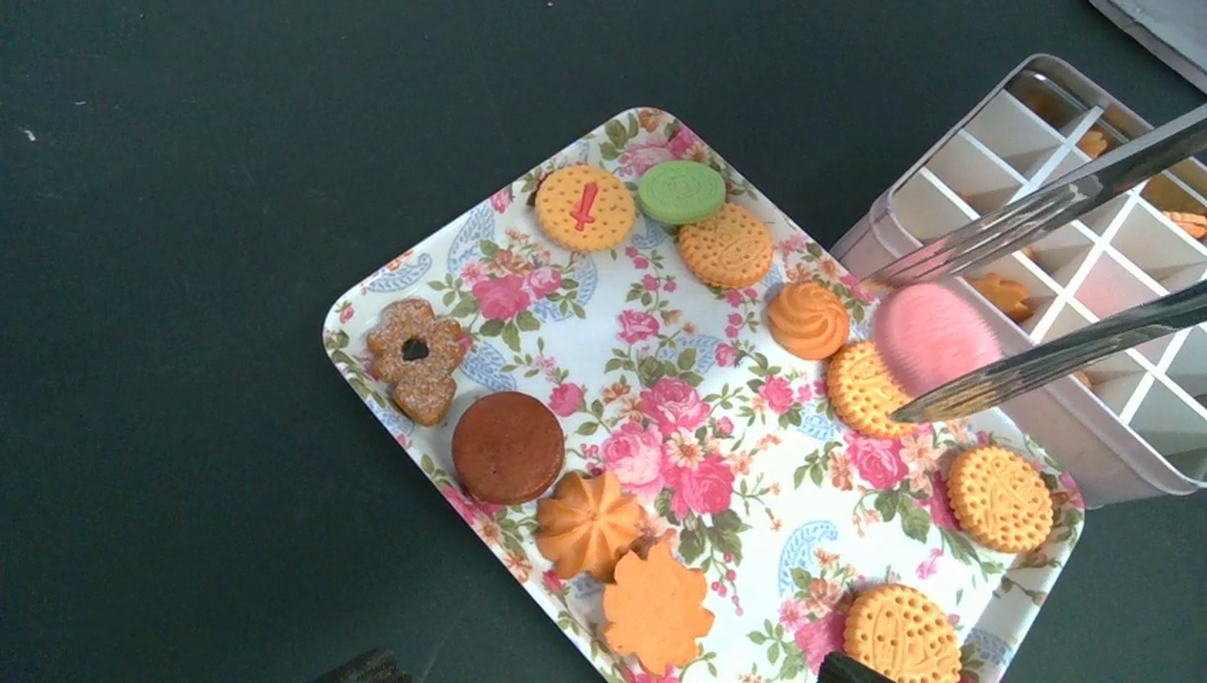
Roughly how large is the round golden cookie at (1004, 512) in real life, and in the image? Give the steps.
Physical size ~ 4.7 cm
Endpoints: (983, 447), (1018, 553)
Size in pixels = sqrt((1018 - 983)**2 + (553 - 447)**2) = 112 px
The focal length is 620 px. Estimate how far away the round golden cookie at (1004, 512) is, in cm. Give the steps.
Distance = focal length * physical size / size in pixels = 620 * 4.7 / 112 = 26.0 cm
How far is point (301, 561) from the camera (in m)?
0.23
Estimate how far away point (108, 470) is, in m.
0.23
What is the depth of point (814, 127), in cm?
36.7
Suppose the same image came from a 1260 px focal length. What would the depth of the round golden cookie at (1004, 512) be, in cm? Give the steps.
Distance = focal length * physical size / size in pixels = 1260 * 4.7 / 112 = 52.9 cm
